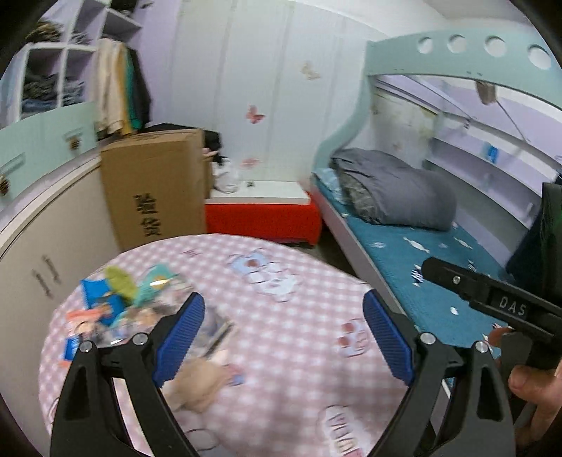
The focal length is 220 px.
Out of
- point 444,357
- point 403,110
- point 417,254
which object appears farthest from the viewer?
point 403,110

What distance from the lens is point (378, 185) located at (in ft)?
3.65

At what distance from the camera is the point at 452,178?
56.36 inches

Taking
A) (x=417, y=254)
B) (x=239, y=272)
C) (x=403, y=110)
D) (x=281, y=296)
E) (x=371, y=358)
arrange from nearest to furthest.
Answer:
(x=371, y=358)
(x=281, y=296)
(x=239, y=272)
(x=417, y=254)
(x=403, y=110)

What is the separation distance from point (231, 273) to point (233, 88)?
4.401 ft

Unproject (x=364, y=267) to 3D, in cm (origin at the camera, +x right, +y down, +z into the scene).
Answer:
(38.7, 15.4, 96.6)

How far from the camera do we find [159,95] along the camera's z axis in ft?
3.35

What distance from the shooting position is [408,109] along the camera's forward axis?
1.39 m

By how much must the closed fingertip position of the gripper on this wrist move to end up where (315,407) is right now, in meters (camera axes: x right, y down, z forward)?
(0.037, 0.161, 0.055)

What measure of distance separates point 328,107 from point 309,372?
1.60 metres

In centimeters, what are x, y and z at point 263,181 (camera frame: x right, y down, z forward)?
(-14.4, -40.1, 158.6)

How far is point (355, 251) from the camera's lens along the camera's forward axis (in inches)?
41.64

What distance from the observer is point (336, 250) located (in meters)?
1.62

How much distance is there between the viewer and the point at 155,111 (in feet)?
3.52

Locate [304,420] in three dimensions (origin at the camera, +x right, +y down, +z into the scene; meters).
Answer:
(0.024, 0.204, 0.171)

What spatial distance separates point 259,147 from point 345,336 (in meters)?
1.43

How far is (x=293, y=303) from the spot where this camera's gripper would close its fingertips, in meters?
0.20

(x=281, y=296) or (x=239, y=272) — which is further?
(x=239, y=272)

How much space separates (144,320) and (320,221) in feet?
4.43

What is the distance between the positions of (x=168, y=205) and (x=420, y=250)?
1.28 meters

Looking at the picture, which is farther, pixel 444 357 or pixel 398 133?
pixel 398 133

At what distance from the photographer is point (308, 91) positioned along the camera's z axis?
126.5 cm

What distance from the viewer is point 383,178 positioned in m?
1.15

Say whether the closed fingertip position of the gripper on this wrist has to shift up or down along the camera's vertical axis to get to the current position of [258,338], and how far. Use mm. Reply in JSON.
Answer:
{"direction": "down", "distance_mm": 100}

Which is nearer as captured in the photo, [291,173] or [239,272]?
[239,272]

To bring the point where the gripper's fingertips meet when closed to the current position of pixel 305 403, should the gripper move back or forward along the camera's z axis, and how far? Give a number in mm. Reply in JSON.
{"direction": "forward", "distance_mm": 59}

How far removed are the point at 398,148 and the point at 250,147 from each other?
4.138 feet
